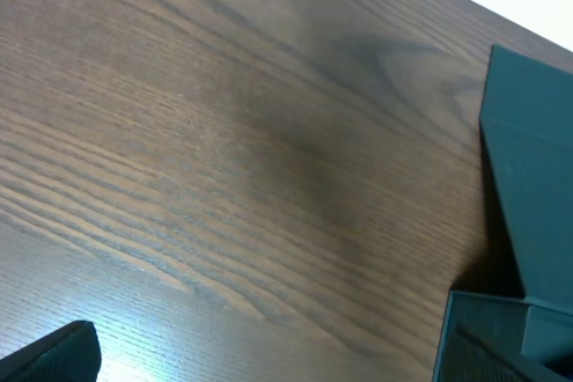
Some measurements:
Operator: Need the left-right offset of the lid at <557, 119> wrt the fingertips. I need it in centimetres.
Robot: right 28.8
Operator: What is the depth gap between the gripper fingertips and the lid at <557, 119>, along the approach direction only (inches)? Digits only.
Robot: 11.9
